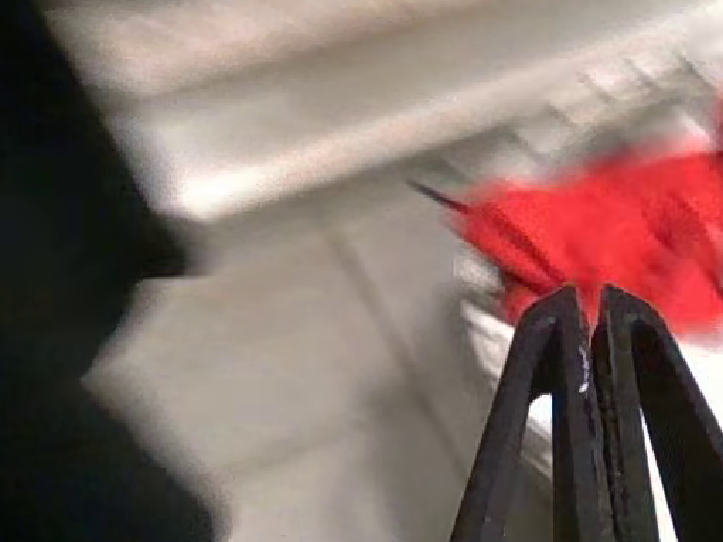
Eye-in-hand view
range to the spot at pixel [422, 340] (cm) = 97.4
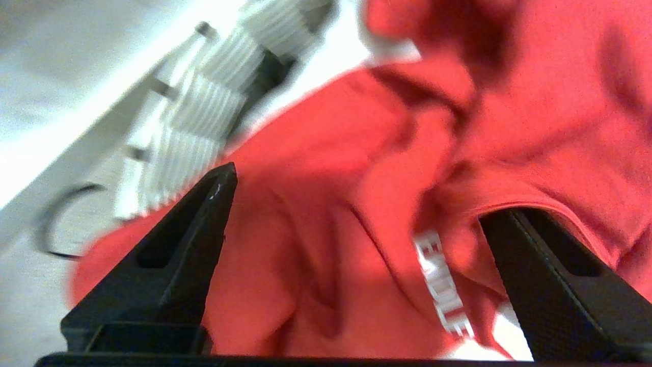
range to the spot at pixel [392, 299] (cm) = 14.1
